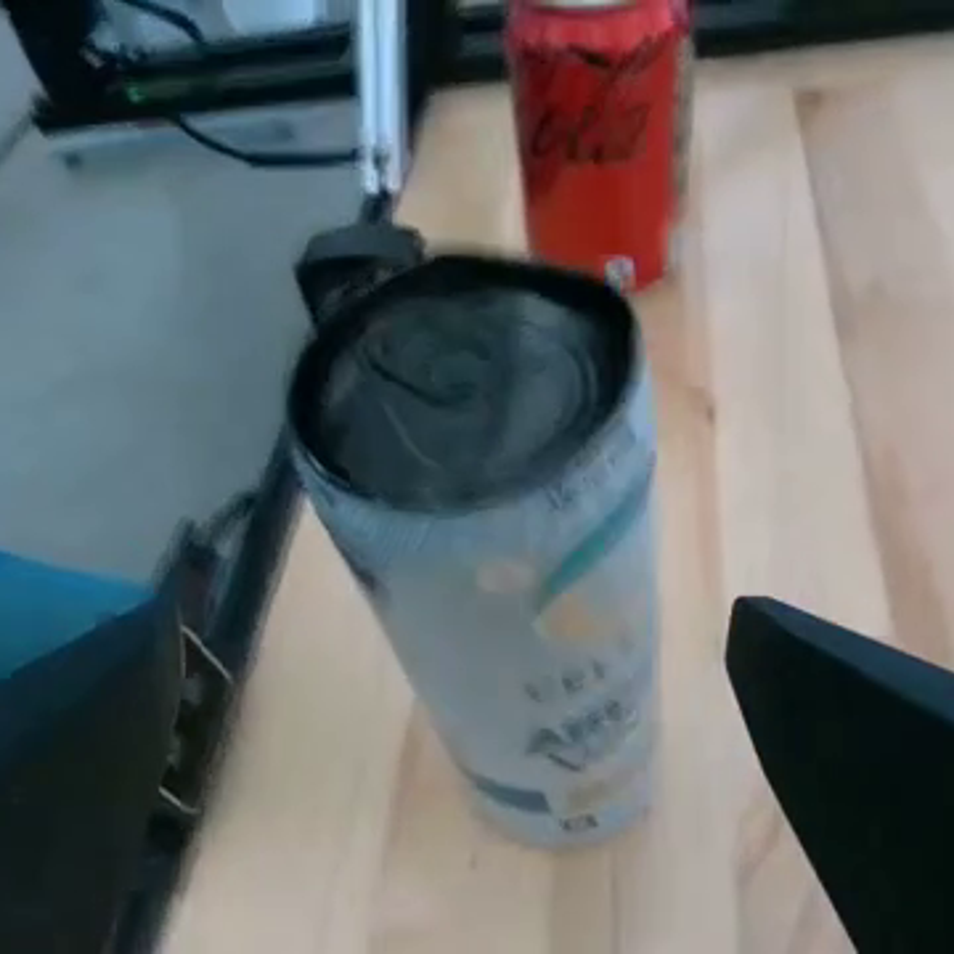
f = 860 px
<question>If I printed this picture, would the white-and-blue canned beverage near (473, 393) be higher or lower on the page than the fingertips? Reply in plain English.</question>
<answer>The white-and-blue canned beverage near (473, 393) is higher in the picture.</answer>
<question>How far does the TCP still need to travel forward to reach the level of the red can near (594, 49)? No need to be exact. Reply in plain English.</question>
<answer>Projected onto the approach axis, the distance from the fingertips to the red can near (594, 49) comes to 0.22 meters.</answer>
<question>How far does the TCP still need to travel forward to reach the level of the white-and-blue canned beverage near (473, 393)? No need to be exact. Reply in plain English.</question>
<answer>Projected onto the approach axis, the distance from the fingertips to the white-and-blue canned beverage near (473, 393) comes to 0.03 meters.</answer>
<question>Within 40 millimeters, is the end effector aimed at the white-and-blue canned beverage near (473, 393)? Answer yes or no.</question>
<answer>Yes.</answer>
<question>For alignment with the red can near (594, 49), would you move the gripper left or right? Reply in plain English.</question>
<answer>Relative to the end effector, the red can near (594, 49) falls on the right.</answer>
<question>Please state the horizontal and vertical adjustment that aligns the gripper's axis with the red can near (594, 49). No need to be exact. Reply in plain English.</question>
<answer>In gripper coordinates, pointing the fingers straight at the red can near (594, 49) calls for a shift of 0.06 meters right and 0.09 meters up.</answer>
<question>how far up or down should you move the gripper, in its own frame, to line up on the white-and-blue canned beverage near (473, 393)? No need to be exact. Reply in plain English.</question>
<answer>For the arm to point straight at the white-and-blue canned beverage near (473, 393), its up/down shift in the gripper's frame is 0.02 meters up.</answer>
